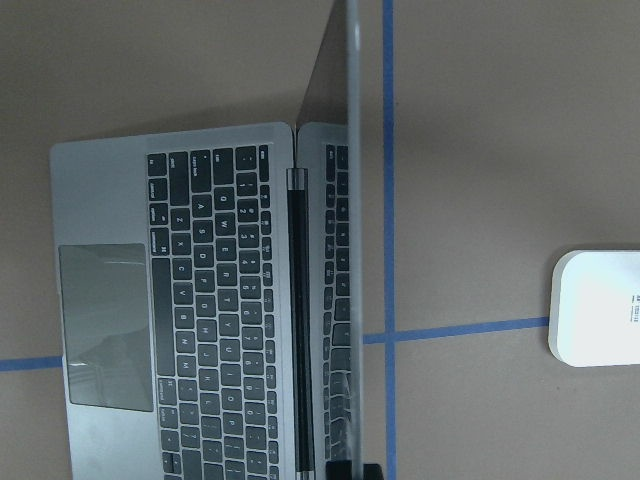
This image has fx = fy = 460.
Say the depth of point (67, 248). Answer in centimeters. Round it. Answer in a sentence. Looking through the camera, point (67, 248) is about 40 centimetres away.
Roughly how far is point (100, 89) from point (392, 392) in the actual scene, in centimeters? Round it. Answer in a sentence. Between point (100, 89) and point (392, 392), the distance is 38 centimetres.
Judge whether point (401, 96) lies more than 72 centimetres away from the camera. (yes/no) No.
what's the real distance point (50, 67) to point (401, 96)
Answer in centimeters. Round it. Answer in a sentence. In the real scene, point (50, 67) and point (401, 96) are separated by 31 centimetres, point to point.
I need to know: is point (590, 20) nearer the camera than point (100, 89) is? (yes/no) No.
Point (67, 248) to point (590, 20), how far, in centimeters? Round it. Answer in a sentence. Point (67, 248) and point (590, 20) are 54 centimetres apart.
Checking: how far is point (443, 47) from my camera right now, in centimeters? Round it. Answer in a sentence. In camera coordinates, point (443, 47) has a depth of 44 centimetres.
